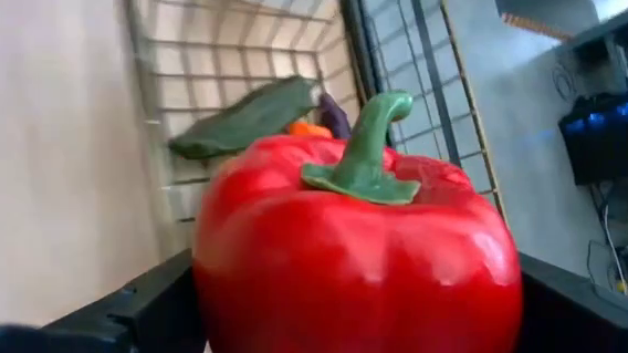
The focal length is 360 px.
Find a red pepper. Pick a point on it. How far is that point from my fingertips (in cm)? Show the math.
Where the fingertips would meet: pixel (340, 261), depth ≈ 10.9 cm
Red pepper: pixel (357, 274), depth ≈ 6.4 cm
Forward = object depth − fingertip depth = 6.4 − 10.9 = -4.5 cm
Right of the fingertips ≈ -0.1 cm
Down from the fingertips ≈ -0.5 cm
Straight-line distance = √(forward² + right² + down²) = √((-4.5)² + (-0.1)² + (-0.5)²) = 4.5 cm
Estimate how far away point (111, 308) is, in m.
0.065
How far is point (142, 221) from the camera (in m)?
0.251
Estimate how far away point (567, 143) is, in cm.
205.3
